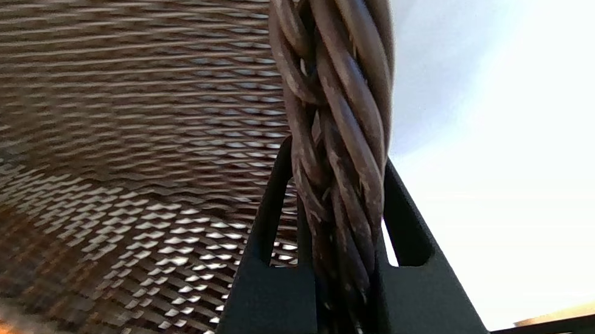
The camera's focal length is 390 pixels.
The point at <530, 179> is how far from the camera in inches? It's about 9.7 inches away.
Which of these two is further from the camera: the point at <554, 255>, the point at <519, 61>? That would be the point at <554, 255>.
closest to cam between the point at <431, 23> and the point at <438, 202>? The point at <431, 23> is in front.
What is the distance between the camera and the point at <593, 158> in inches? Depth: 9.1 inches.
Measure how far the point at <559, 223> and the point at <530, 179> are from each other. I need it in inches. It's about 1.5 inches.
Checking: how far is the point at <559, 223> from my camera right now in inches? 10.1 inches.
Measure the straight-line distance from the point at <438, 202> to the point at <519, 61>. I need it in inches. Around 4.1 inches, point to point.
